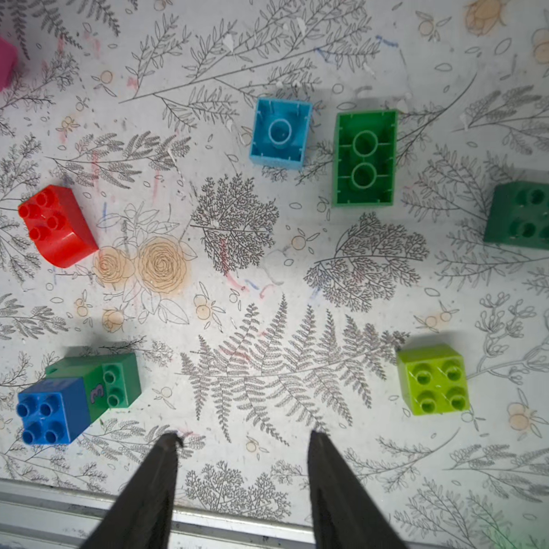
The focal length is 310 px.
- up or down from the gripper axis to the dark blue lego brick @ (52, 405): Down
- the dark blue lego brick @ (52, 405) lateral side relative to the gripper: Left
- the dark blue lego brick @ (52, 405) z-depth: 7.1 inches
